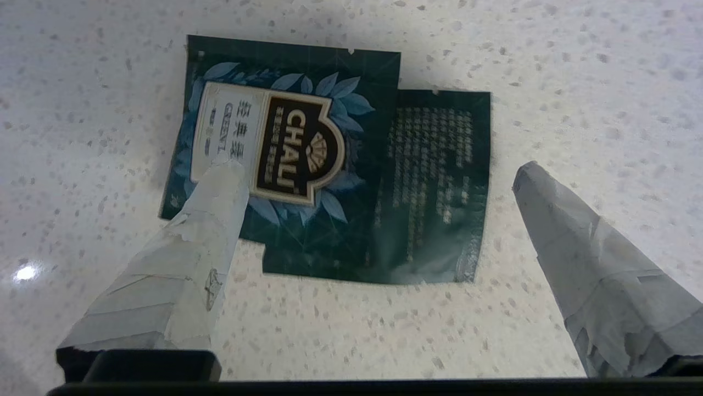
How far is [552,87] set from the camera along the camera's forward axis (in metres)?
0.12

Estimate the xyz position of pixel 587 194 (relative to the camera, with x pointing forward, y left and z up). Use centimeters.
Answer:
(12.9, -8.7, 0.2)

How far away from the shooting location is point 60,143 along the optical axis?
0.483 feet

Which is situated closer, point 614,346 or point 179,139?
point 614,346

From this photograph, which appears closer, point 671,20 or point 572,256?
point 572,256

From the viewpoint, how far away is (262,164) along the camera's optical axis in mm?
125

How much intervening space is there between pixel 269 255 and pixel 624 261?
0.354ft

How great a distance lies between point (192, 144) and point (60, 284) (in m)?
0.09

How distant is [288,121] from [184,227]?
52 mm

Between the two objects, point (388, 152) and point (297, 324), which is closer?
point (388, 152)

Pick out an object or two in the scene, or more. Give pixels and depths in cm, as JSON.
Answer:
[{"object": "counter", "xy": [550, 55], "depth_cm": 12.4}]

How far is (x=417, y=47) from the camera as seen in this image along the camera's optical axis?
12.8 centimetres

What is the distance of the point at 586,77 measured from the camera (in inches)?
4.86

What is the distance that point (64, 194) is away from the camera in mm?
150

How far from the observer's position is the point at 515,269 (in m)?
0.14

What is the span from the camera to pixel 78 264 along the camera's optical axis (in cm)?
15.3

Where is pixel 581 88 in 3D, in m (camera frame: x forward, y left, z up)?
(0.124, -0.081, 0.039)
